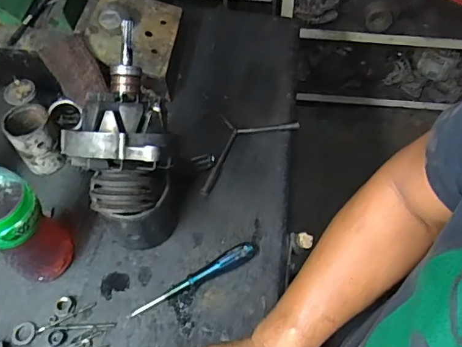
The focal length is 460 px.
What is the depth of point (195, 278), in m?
0.659
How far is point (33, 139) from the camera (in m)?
0.718
